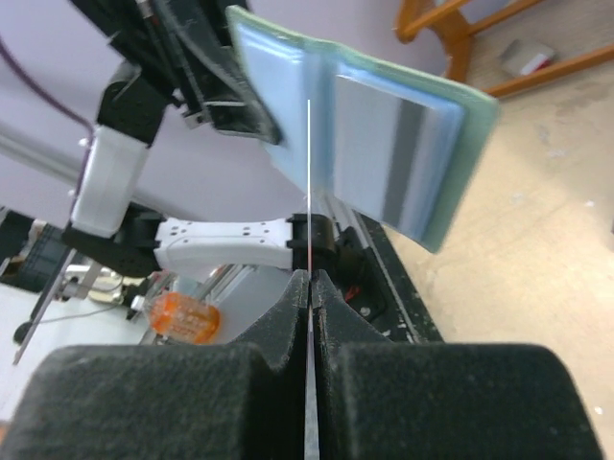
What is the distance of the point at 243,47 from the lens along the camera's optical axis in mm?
215

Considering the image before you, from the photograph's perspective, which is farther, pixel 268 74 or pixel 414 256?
pixel 414 256

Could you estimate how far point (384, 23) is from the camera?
0.675 metres

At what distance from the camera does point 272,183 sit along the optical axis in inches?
33.20

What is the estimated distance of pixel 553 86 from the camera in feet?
1.661

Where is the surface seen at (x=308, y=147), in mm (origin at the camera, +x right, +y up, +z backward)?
(-3, 50, -216)

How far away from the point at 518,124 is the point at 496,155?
53 mm

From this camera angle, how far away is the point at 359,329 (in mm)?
85

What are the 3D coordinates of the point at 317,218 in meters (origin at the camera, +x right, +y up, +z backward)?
(0.006, 0.024, -0.575)

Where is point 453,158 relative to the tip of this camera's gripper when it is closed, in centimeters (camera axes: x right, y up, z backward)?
(5.8, 4.7, -0.3)

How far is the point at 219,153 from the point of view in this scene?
2.530 ft

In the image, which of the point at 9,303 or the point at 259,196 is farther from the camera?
the point at 9,303

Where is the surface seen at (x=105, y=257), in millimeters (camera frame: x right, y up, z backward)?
(-285, -30, -511)

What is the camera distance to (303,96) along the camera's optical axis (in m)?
0.192

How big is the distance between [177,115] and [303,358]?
0.727m

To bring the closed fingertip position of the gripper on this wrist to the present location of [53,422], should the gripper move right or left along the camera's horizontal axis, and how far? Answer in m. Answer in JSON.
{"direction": "left", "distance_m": 0.020}

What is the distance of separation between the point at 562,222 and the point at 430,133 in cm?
36.3

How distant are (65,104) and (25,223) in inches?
25.63

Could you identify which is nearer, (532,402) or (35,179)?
(532,402)

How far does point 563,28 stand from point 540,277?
377 mm

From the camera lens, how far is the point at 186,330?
2.944 feet

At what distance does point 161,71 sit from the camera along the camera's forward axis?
0.335 m

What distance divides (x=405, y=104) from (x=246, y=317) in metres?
0.788

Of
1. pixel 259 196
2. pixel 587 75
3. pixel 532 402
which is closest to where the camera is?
pixel 532 402

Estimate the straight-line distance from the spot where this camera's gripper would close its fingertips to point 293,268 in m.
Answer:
0.422

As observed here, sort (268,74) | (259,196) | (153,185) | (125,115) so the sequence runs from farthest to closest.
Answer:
(259,196) > (153,185) > (125,115) > (268,74)

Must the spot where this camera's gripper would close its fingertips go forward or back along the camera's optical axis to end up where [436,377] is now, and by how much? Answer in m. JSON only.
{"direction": "back", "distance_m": 0.117}
